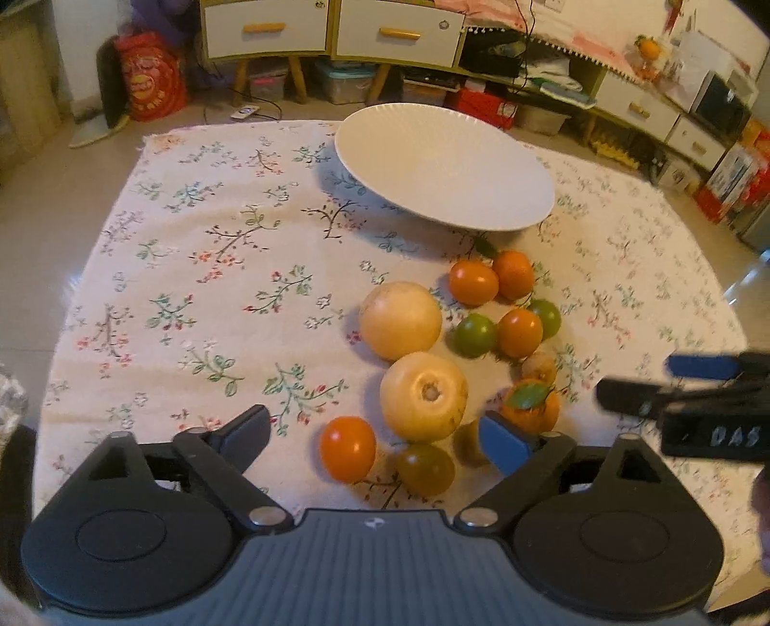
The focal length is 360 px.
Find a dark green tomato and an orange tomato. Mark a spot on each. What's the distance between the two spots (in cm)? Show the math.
Dark green tomato: pixel (426, 468), depth ~ 17.6 cm
Orange tomato: pixel (347, 449), depth ~ 17.3 cm
Difference in the image plane ~ 4.3 cm
Depth difference = 17.6 - 17.3 = 0.3 cm
Total distance = sqrt(difference in the image plane**2 + depth difference**2) = sqrt(4.3**2 + 0.3**2) = 4.3 cm
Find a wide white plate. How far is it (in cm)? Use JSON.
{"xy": [443, 163], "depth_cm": 34.0}
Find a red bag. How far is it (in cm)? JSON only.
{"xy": [148, 77], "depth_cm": 77.7}
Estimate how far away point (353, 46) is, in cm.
80.7
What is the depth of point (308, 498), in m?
0.18
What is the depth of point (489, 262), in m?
0.29
